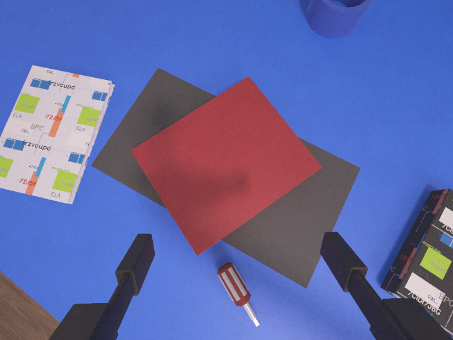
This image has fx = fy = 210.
How far is the fingertip position from the book at 49,135? (in mm) Just the number. -> 374
Can you tell me how I should move the hand, sideways, vertically and forward or back, to get to the roll of tape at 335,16? (in mm) -> 176 right, then 203 up, then 307 forward
In gripper coordinates, how is the book at 441,264 offset from the fingertips? (in mm) -> 281 right, then 121 down, then 97 forward
From fingertips to the box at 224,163, what's the distance? (in mm) Just the number. -> 177
The gripper needs to line up with the point at 298,220; what side-to-side move does that take? (in mm) -> 105 right
Give me the fingertip distance to the screwdriver. (in mm) Just the number. -> 175
If the gripper moves 400 mm in the direction it points, is it still short of the point at 298,220, or not? Yes or no? -> no
